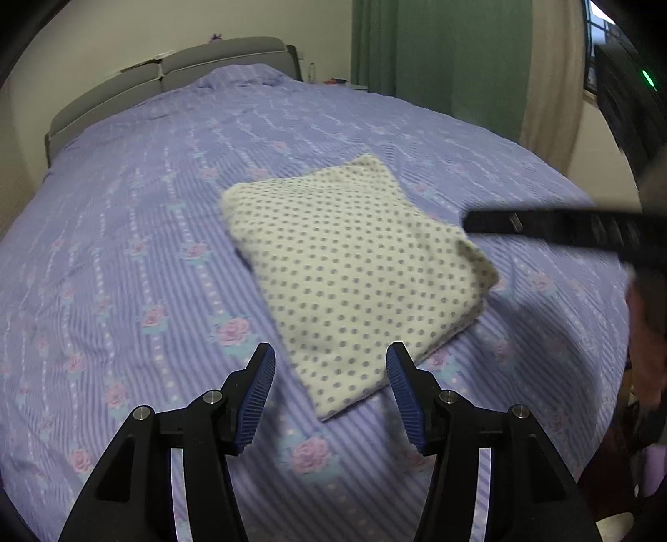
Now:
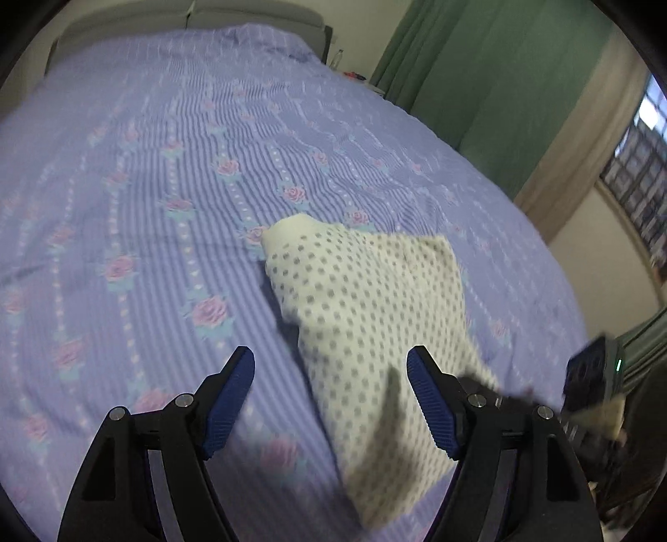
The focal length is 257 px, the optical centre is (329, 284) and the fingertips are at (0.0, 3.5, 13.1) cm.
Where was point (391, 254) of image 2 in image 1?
[326, 181]
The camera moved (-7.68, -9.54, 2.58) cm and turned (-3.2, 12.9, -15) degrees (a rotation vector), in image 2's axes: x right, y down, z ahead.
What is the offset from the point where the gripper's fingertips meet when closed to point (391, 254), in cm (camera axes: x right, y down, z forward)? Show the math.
Same point in image 1: (326, 181)
Lens distortion: too large to triangulate
Depth by eye ≈ 18.5 cm
Right of the camera = (x - centre x) · depth / focal length = (391 - 329) · 18.5 / 257 = 4.5 cm
Down from the camera = (y - centre y) · depth / focal length = (254 - 284) · 18.5 / 257 = -2.2 cm
Offset = (right, down, depth) - fingertips = (4.5, -2.2, 18.5) - (0.0, 3.5, 13.1) = (4.5, -5.7, 5.4) cm
Between the fingers? no
